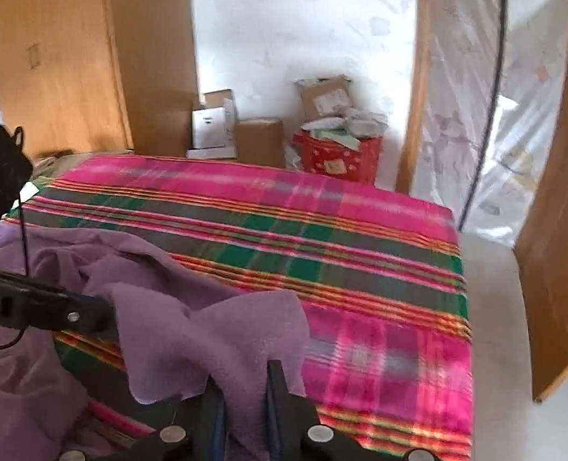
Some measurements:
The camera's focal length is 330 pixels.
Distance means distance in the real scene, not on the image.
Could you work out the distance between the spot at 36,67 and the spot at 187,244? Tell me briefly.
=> Roughly 1215 millimetres.
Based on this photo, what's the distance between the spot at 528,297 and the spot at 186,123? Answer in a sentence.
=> They're about 1826 millimetres apart.
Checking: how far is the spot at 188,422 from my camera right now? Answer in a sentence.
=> I'd say 80 millimetres.
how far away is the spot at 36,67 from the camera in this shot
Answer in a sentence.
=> It's about 923 millimetres away.
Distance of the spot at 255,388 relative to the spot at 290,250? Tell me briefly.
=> About 296 millimetres, straight-line.
